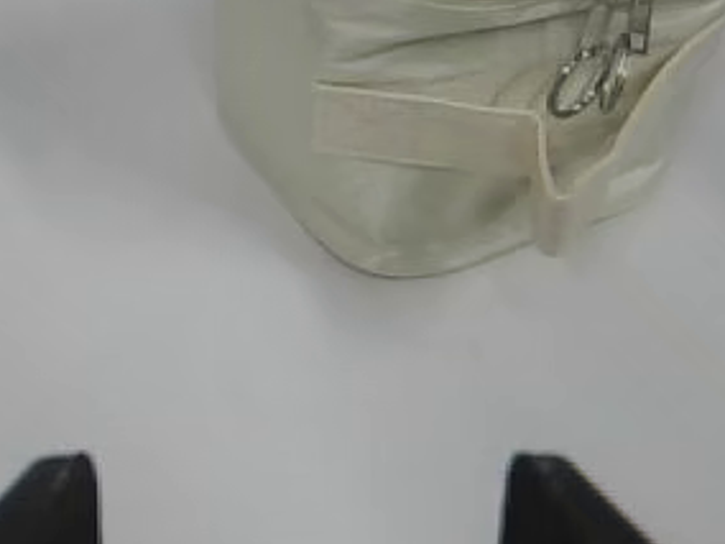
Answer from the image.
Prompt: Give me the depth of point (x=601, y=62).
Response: 14.8 inches, roughly.

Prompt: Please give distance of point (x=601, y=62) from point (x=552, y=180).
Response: Close to 1.8 inches.

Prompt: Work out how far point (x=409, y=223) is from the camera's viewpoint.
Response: It's 16.1 inches away.

